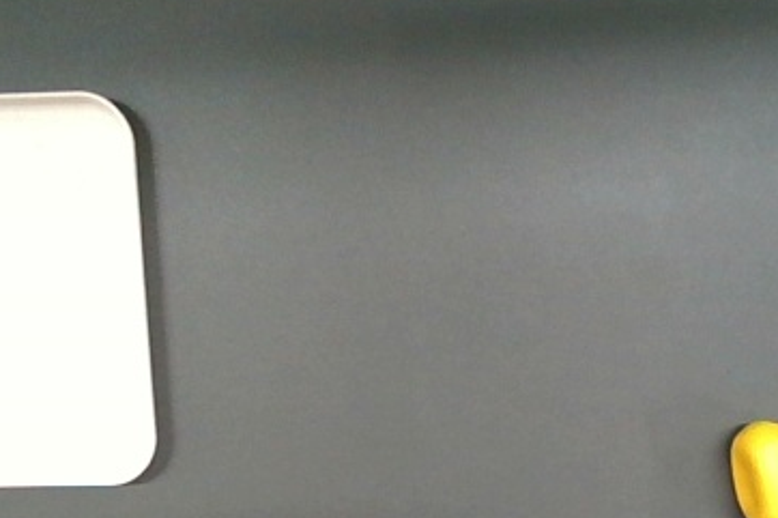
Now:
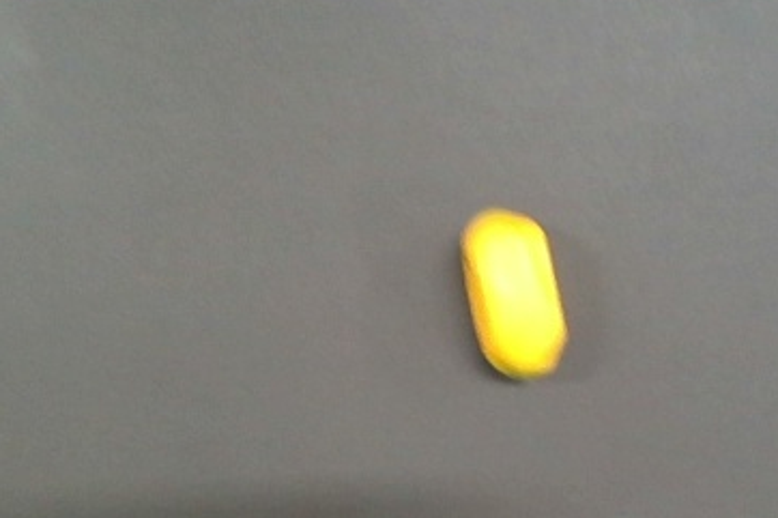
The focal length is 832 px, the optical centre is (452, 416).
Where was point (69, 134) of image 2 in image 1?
[443, 376]
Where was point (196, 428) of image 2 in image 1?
out of view
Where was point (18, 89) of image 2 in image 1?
[406, 345]
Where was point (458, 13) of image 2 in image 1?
[730, 284]
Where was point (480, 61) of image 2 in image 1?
[745, 315]
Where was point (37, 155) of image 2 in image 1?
[418, 391]
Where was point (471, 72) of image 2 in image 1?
[738, 323]
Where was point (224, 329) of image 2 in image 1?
[552, 512]
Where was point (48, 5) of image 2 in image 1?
[432, 287]
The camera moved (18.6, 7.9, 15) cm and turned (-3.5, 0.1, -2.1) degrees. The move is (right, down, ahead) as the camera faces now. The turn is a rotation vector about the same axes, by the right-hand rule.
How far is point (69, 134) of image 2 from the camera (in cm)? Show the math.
Same point in image 1: (443, 376)
Lens distortion: small
With the camera's turn undone = (443, 376) rotated by (3.5, -0.1, 2.1) degrees = (444, 325)
Shift in x = 444 - 69 = 375 px
Pixels from centre = 444 - 452 = -8 px
Depth = (focal length * move right - pixels from centre * move ahead) / shift = (832 * 18.6 - (-8) * 15) / 375 = (15475.2 - (-120)) / 375 = 15595.2 / 375 = 41.6 cm
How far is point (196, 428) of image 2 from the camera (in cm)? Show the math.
Same point in image 1: out of view, so can't triangulate
Depth ~ 44.4 cm
